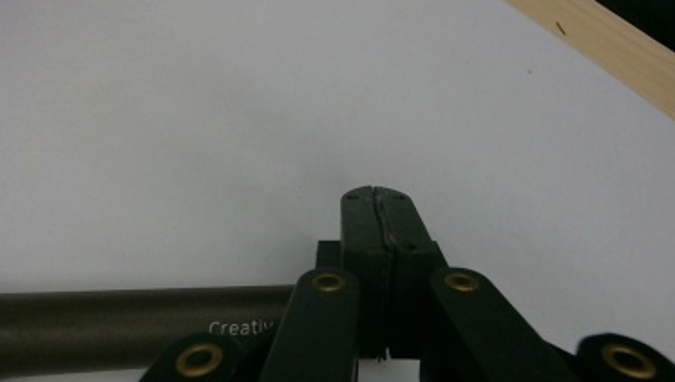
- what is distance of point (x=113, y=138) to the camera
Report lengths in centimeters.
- 12.5 centimeters
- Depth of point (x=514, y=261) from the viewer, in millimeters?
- 141 millimeters
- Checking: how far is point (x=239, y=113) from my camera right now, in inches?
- 5.5 inches
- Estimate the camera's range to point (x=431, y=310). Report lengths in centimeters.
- 7.1 centimeters
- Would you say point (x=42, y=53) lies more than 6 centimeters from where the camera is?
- Yes
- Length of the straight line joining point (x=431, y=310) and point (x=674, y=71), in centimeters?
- 26.8 centimeters
